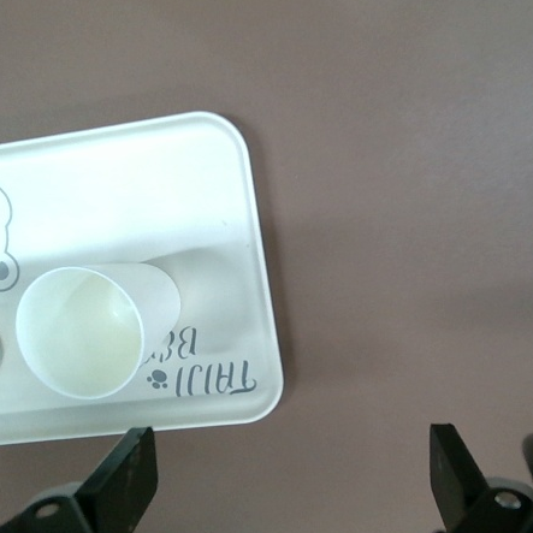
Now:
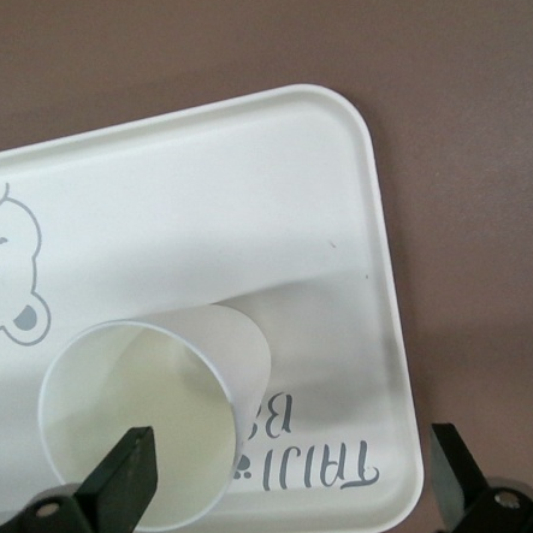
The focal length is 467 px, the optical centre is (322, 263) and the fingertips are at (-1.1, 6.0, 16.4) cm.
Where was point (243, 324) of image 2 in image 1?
[161, 277]
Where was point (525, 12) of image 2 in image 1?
[358, 67]
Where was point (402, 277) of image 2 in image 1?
[272, 247]
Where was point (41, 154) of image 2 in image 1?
[13, 150]
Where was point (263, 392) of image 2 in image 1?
[173, 323]
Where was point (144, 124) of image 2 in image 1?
[91, 133]
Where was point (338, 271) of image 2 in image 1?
[228, 241]
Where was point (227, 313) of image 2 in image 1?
[150, 269]
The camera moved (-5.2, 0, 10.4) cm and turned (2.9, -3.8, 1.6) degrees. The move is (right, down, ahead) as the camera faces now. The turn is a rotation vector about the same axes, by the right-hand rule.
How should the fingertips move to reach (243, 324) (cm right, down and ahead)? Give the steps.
Match in image 1: (161, 277)
Lens distortion: small
Corrected for the turn = (161, 277) rotated by (-2.9, 3.8, -1.6) degrees = (195, 304)
Disparity in x = 195 - 243 = -48 px
Pixels from centre = 195 - 322 = -127 px
Depth = (focal length × move right - pixels from centre × move ahead) / disparity = (467 × (-5.2) - (-127) × 10.4) / (-48) = (-2428.4 - (-1320.8)) / (-48) = -1107.6 / (-48) = 23.1 cm
Right of the camera = (x - centre x) × depth / focal length = (243 - 322) × 23.1 / 467 = -3.9 cm
Down from the camera = (y - centre y) × depth / focal length = (324 - 263) × 23.1 / 467 = 3.0 cm
From the fingertips = (right, down, depth) - fingertips = (-3.9, 3.0, 23.1) - (-1.1, 6.0, 16.4) = (-2.8, -3.0, 6.7) cm
Is that point where the fingertips would close? no
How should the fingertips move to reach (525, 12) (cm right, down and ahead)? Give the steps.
Match in image 1: (358, 67)
Lens distortion: small
Corrected for the turn = (358, 67) rotated by (-2.9, 3.8, -1.6) degrees = (383, 92)
Disparity in x = 383 - 525 = -142 px
Pixels from centre = 383 - 322 = 61 px
Depth = (focal length × move right - pixels from centre × move ahead) / disparity = (467 × (-5.2) - 61 × 10.4) / (-142) = (-2428.4 - 634.4) / (-142) = -3062.8 / (-142) = 21.6 cm
Right of the camera ≈ 9.4 cm
Down from the camera ≈ -11.8 cm
From the fingertips = (right, down, depth) - fingertips = (9.4, -11.8, 21.6) - (-1.1, 6.0, 16.4) = (10.5, -17.8, 5.2) cm
Is that point where the fingertips would close? no
